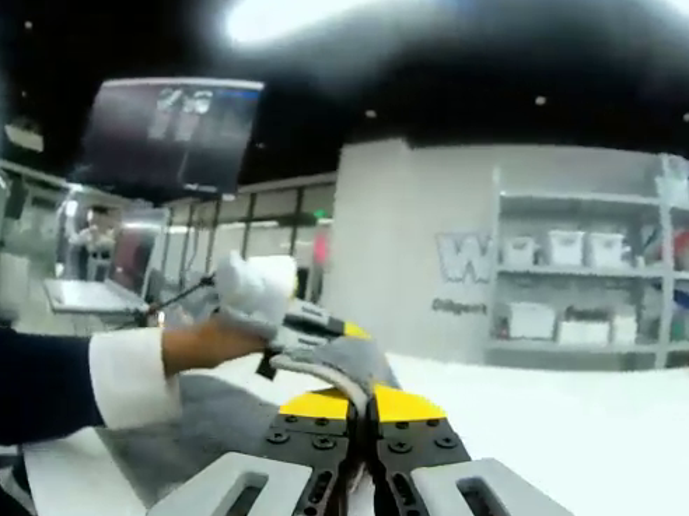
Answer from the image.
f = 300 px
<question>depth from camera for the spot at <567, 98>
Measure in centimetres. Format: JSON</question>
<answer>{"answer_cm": 174.2}</answer>
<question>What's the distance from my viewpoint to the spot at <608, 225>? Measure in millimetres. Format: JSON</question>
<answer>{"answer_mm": 1928}</answer>
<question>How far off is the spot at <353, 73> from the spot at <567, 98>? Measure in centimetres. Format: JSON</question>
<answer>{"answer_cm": 194.0}</answer>
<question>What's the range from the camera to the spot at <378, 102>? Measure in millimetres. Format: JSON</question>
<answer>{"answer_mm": 2610}</answer>
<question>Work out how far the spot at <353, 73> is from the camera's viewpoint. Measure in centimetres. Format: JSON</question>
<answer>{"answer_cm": 225.1}</answer>
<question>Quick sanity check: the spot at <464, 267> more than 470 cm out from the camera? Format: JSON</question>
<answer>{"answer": false}</answer>
